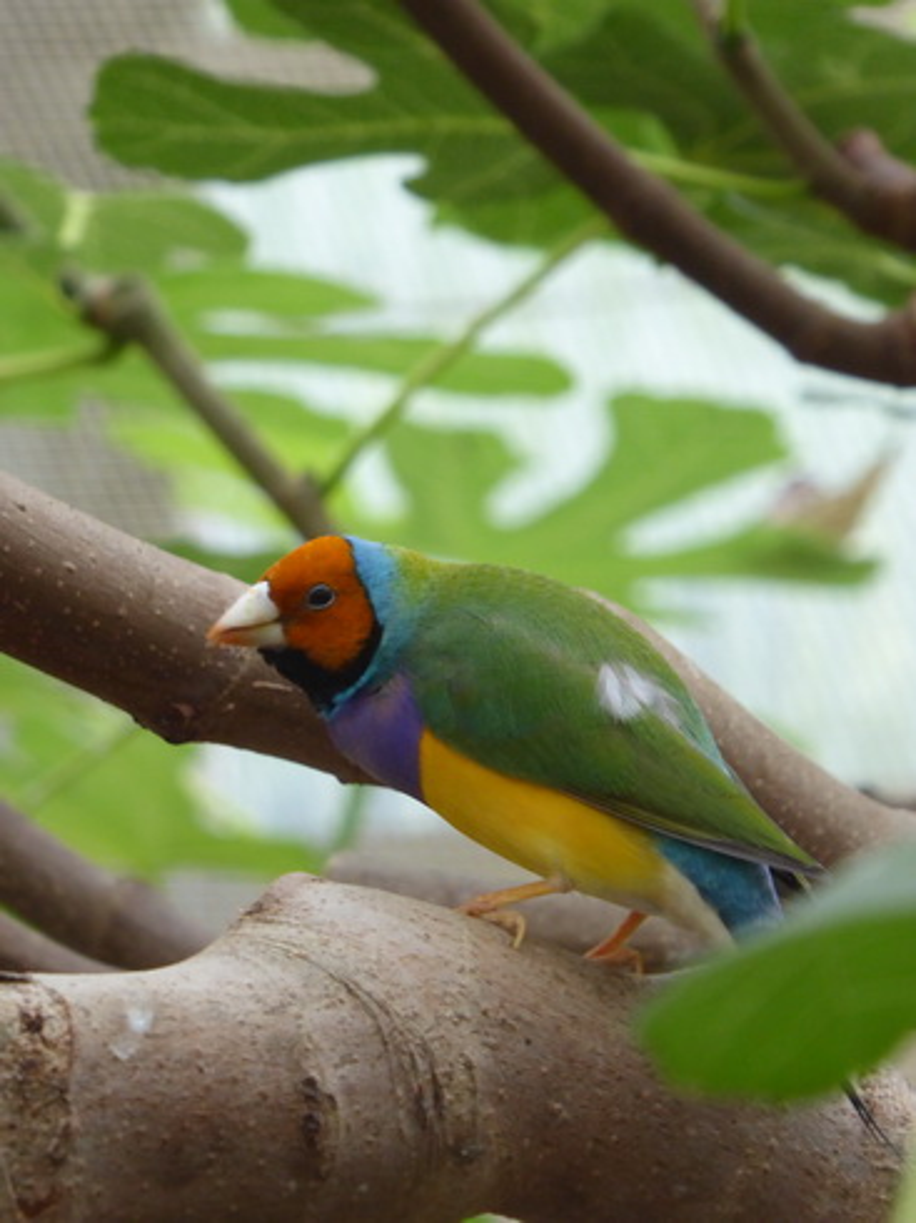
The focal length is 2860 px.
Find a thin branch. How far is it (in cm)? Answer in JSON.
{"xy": [460, 348], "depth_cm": 52.4}
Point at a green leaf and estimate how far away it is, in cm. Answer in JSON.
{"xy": [607, 500], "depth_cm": 66.2}
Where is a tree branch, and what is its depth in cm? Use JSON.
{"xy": [195, 390], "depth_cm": 52.4}
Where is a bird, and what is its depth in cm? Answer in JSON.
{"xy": [522, 730], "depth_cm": 40.8}
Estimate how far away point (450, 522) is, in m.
0.67
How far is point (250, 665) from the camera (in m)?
0.40
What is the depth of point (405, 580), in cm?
43.7
